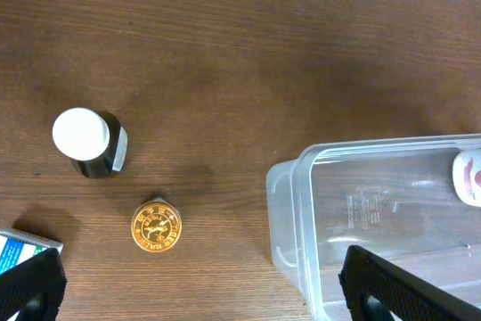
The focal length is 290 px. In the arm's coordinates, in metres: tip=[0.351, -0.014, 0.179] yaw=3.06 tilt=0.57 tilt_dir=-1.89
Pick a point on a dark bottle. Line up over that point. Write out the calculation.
Dark bottle: pixel (89, 133)
Where the gripper would land: (178, 220)
Offset right in the picture: about -0.056 m
Offset up in the picture: about 0.057 m
Picture right, in the arm's axes = (cos(yaw), sin(yaw)) = (cos(3.06), sin(3.06)) = (-0.997, 0.082)
Picture up, in the arm's axes = (-sin(yaw), cos(yaw)) = (-0.082, -0.997)
Move = offset right * picture right + offset up * picture up = -0.056 * (-0.997, 0.082) + 0.057 * (-0.082, -0.997) = (0.051, -0.061) m
Goal = tip + move = (0.351, -0.014) + (0.051, -0.061) = (0.402, -0.075) m
Distance to move = sqrt(0.051^2 + (-0.061)^2) = 0.080 m
Lined up before the move (within 0.02 m)? 0.080 >= 0.02, so no
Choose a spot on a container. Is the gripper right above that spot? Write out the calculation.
Container: pixel (363, 193)
Where the gripper would land: (178, 220)
Offset right in the picture: about 0.207 m
Offset up in the picture: about 0.022 m
Picture right, in the arm's axes = (cos(yaw), sin(yaw)) = (cos(3.06), sin(3.06)) = (-0.997, 0.082)
Picture up, in the arm's axes = (-sin(yaw), cos(yaw)) = (-0.082, -0.997)
Move = offset right * picture right + offset up * picture up = 0.207 * (-0.997, 0.082) + 0.022 * (-0.082, -0.997) = (-0.208, -0.005) m
Goal = tip + move = (0.351, -0.014) + (-0.208, -0.005) = (0.143, -0.019) m
Distance to move = sqrt((-0.208)^2 + (-0.005)^2) = 0.208 m
Lined up (within 0.02 m)? 0.208 >= 0.02, so no
